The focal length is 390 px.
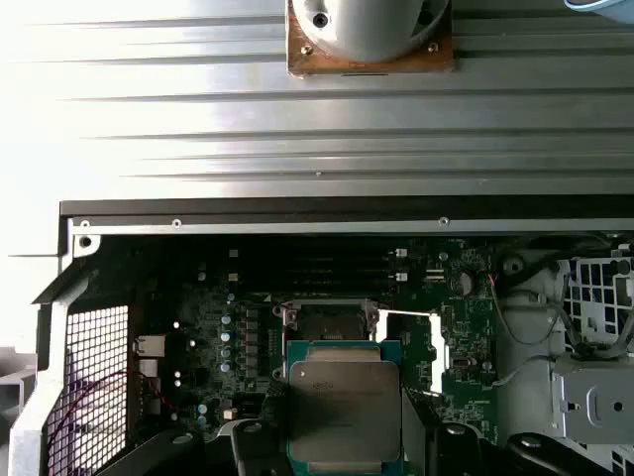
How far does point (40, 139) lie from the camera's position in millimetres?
389

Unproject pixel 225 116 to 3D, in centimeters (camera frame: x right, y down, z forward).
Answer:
(-9.0, -12.4, 38.3)

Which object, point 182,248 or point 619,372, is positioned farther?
point 182,248

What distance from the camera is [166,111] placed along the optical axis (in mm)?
386

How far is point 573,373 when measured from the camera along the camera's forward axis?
25.7 cm

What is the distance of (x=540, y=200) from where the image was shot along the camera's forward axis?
0.20 m

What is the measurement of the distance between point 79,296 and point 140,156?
0.20 metres

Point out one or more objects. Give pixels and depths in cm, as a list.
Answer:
- CPU cover (411, 342): 34.1 cm

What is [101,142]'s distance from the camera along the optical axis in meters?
0.39

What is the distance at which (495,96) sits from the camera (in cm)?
37.5

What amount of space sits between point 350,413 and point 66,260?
0.555 feet

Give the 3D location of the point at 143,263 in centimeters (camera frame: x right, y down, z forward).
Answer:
(-13.0, 1.5, 29.1)

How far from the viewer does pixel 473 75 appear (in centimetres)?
37.7

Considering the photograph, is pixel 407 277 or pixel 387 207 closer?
pixel 387 207

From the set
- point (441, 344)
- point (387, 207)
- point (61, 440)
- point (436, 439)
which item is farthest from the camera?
point (441, 344)

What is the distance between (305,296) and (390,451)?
0.682 ft

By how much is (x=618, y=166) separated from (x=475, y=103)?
0.479ft

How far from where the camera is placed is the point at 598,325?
298 millimetres
